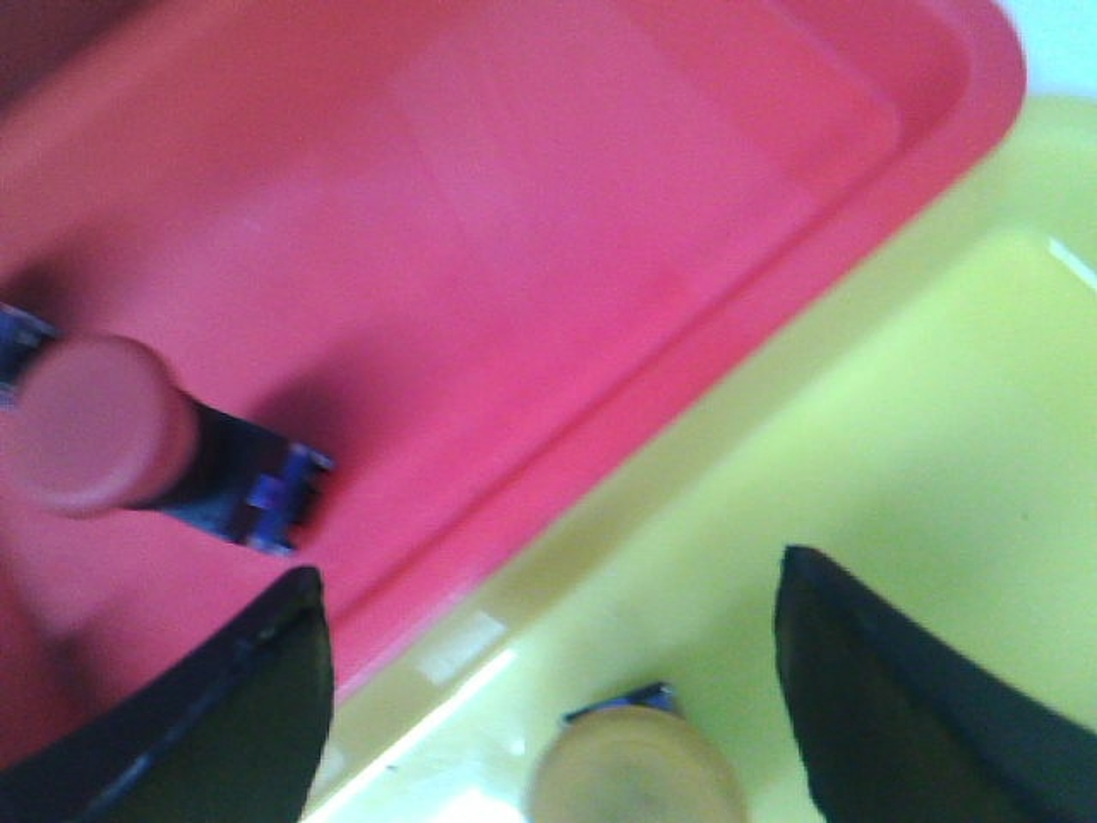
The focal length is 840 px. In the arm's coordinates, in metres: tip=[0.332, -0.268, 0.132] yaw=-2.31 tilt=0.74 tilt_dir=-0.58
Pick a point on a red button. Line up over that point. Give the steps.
Red button: at (95, 427)
Where the gripper would land: (627, 669)
Error right in the image ≈ -0.099 m
Error up in the image ≈ 0.045 m
Image right, in the arm's axes = (cos(yaw), sin(yaw)) = (cos(-2.31), sin(-2.31)) = (-0.674, -0.739)
Image up, in the arm's axes = (-sin(yaw), cos(yaw)) = (0.739, -0.674)
Move = error right · image right + error up · image up = -0.099 · (-0.674, -0.739) + 0.045 · (0.739, -0.674) = (0.100, 0.043) m
New position = tip + move = (0.332, -0.268) + (0.100, 0.043) = (0.432, -0.225) m
Distance to move = √(0.100² + 0.043²) = 0.109 m
Lined up already (within 0.02 m)? 0.109 ≥ 0.02, so no
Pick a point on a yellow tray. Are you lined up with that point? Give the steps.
Yellow tray: at (926, 431)
Where the gripper would land: (627, 669)
Error right in the image ≈ 0.083 m
Error up in the image ≈ 0.058 m
Image right, in the arm's axes = (cos(yaw), sin(yaw)) = (cos(-2.31), sin(-2.31)) = (-0.674, -0.739)
Image up, in the arm's axes = (-sin(yaw), cos(yaw)) = (0.739, -0.674)
Move = error right · image right + error up · image up = 0.083 · (-0.674, -0.739) + 0.058 · (0.739, -0.674) = (-0.013, -0.100) m
New position = tip + move = (0.332, -0.268) + (-0.013, -0.100) = (0.319, -0.368) m
Distance to move = √((-0.013)² + (-0.100)²) = 0.101 m
Lined up (within 0.02 m)? 0.101 ≥ 0.02, so no
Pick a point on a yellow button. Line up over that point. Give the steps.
Yellow button: at (635, 774)
Where the gripper would land: (627, 669)
Error right in the image ≈ 0.005 m
Error up in the image ≈ -0.021 m
Image right, in the arm's axes = (cos(yaw), sin(yaw)) = (cos(-2.31), sin(-2.31)) = (-0.674, -0.739)
Image up, in the arm's axes = (-sin(yaw), cos(yaw)) = (0.739, -0.674)
Move = error right · image right + error up · image up = 0.005 · (-0.674, -0.739) + (-0.021) · (0.739, -0.674) = (-0.019, 0.010) m
New position = tip + move = (0.332, -0.268) + (-0.019, 0.010) = (0.313, -0.258) m
Distance to move = √((-0.019)² + 0.010²) = 0.021 m
Lined up already (within 0.02 m)? 0.021 ≥ 0.02, so no
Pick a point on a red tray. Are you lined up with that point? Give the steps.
Red tray: at (566, 206)
Where the gripper would land: (627, 669)
Error right in the image ≈ -0.010 m
Error up in the image ≈ 0.134 m
Image right, in the arm's axes = (cos(yaw), sin(yaw)) = (cos(-2.31), sin(-2.31)) = (-0.674, -0.739)
Image up, in the arm's axes = (-sin(yaw), cos(yaw)) = (0.739, -0.674)
Move = error right · image right + error up · image up = -0.010 · (-0.674, -0.739) + 0.134 · (0.739, -0.674) = (0.106, -0.083) m
New position = tip + move = (0.332, -0.268) + (0.106, -0.083) = (0.438, -0.351) m
Distance to move = √(0.106² + (-0.083)²) = 0.135 m
Lined up (within 0.02 m)? 0.135 ≥ 0.02, so no
